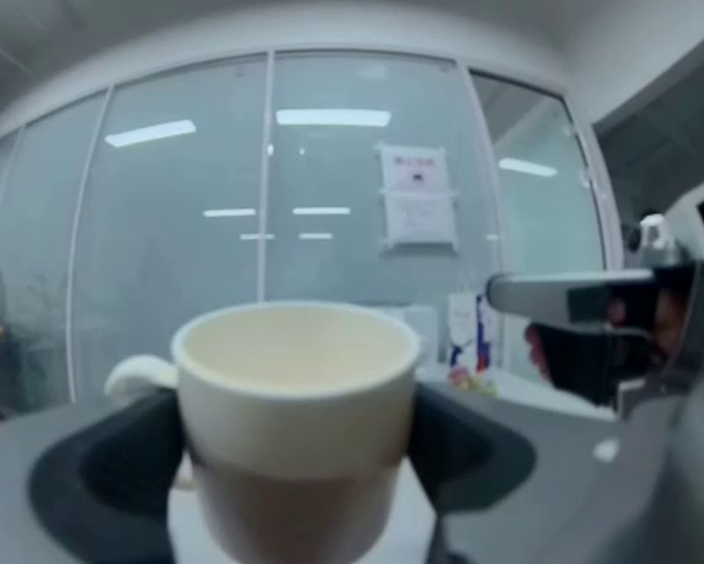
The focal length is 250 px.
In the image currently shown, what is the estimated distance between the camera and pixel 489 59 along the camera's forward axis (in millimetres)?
1245

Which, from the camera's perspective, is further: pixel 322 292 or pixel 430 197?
pixel 430 197

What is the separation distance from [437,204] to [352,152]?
436 millimetres

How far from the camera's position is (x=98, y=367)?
82.0 centimetres

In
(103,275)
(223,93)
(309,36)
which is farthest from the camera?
(309,36)

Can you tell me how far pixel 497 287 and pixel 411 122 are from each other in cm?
124.1

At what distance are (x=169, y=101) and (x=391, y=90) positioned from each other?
1.195 meters

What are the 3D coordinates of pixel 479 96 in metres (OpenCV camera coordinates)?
(0.825, -1.084, 1.299)

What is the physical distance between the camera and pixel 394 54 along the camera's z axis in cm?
114.2

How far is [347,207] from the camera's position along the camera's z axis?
1037mm

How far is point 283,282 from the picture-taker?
0.977m

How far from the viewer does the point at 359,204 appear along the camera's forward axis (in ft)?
3.433

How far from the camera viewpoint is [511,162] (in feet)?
4.899

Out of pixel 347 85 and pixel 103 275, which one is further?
pixel 347 85

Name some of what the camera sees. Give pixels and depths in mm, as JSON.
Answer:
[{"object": "cup", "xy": [295, 420], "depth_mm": 49}]

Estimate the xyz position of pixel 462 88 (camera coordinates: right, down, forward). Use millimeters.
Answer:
(670, -1050, 1194)

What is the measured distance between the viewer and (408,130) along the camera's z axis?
1110 millimetres

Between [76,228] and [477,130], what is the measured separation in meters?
2.183
